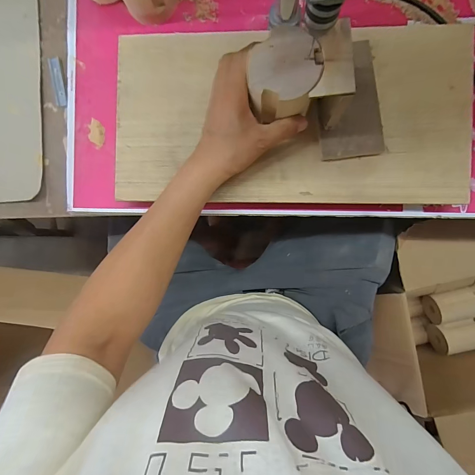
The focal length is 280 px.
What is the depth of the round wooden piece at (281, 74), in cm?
31.0
